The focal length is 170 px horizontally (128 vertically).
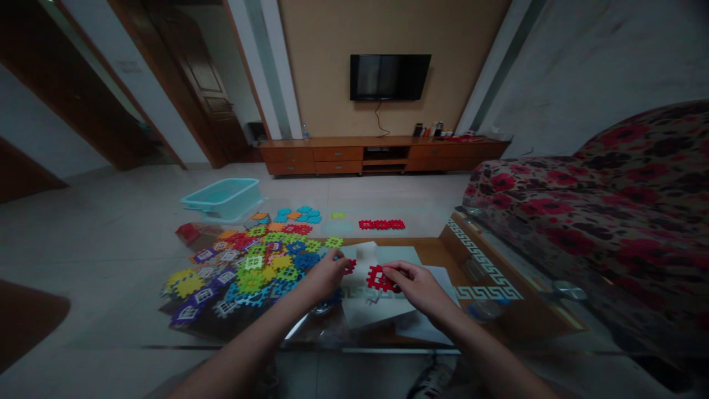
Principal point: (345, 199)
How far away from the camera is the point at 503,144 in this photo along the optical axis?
1779 millimetres

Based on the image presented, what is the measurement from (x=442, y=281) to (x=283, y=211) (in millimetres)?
783

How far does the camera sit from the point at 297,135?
196.9 cm

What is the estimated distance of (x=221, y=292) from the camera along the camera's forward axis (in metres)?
0.418

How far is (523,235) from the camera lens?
2.865ft

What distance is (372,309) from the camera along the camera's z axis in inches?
21.91

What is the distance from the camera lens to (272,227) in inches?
24.74

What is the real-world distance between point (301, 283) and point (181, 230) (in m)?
1.246

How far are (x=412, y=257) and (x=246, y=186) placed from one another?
701mm

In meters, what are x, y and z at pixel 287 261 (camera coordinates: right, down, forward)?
(-0.164, 0.233, 0.482)

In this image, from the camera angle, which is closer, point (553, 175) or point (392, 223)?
point (392, 223)

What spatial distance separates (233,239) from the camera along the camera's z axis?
57.2cm

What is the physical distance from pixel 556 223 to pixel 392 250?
2.564 feet

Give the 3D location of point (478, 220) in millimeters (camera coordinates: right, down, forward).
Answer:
(975, 208, 1252)

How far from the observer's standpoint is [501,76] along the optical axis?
1533 millimetres

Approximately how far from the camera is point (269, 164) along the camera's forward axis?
5.973ft

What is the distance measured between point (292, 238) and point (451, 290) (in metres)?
0.698

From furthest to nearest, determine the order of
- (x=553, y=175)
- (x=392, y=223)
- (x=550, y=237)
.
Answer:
(x=553, y=175), (x=550, y=237), (x=392, y=223)

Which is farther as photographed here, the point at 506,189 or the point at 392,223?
the point at 506,189

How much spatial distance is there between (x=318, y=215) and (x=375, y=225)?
231 mm

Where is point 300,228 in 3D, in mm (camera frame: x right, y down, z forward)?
(-164, 141, 625)

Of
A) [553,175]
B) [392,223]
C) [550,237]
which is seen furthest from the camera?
[553,175]
